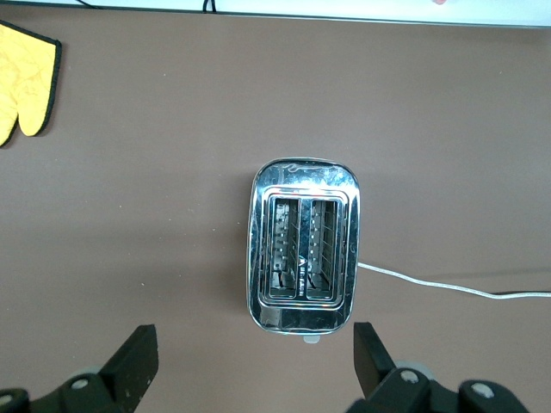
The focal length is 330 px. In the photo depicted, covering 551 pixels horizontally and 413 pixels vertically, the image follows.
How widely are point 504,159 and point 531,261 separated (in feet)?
0.697

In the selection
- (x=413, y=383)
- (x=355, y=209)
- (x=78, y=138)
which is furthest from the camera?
(x=78, y=138)

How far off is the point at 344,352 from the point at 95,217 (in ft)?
1.797

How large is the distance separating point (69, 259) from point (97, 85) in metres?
0.335

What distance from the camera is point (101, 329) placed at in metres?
0.638

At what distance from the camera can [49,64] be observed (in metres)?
0.608

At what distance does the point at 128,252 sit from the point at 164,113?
275mm

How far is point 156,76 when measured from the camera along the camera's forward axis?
0.628 meters

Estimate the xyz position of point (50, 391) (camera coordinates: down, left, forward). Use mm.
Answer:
(355, 440, 640)

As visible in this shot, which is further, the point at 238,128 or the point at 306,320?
the point at 238,128

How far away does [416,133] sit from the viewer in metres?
0.645

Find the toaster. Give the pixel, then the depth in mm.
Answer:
(305,245), 468 mm

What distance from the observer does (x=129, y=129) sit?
628 millimetres

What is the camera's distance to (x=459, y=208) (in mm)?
652

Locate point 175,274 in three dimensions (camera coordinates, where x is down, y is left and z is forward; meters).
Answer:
(0.129, 0.197, 0.639)

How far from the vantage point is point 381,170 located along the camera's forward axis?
2.118 ft

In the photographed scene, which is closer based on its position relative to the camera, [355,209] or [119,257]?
[355,209]

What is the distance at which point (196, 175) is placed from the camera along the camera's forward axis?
63.5 centimetres
